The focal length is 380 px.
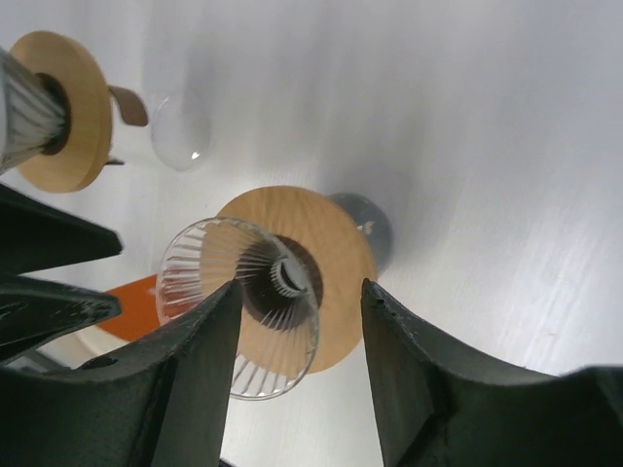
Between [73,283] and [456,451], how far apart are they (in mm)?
595

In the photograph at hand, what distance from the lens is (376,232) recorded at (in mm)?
351

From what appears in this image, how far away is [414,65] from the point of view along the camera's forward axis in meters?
0.314

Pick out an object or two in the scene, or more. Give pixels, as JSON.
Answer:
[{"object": "clear glass", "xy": [180, 131]}]

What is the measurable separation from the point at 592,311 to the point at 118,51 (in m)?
0.538

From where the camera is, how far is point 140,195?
457 millimetres

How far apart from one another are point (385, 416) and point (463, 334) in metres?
0.261

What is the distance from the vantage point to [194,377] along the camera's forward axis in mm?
84

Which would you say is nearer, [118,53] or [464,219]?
[464,219]

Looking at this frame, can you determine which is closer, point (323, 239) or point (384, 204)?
point (323, 239)

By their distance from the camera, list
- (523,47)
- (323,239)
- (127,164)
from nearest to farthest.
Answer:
(323,239) → (523,47) → (127,164)

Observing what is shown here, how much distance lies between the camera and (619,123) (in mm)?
269

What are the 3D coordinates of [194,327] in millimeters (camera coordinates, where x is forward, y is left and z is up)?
(94, 29, -22)

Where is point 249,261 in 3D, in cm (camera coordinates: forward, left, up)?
(25.0, 4.0, -1.6)

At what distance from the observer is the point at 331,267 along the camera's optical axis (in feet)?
0.722

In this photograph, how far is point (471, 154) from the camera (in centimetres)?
30.9

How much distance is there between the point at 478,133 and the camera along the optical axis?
1.000 ft

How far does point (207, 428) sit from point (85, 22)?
522mm
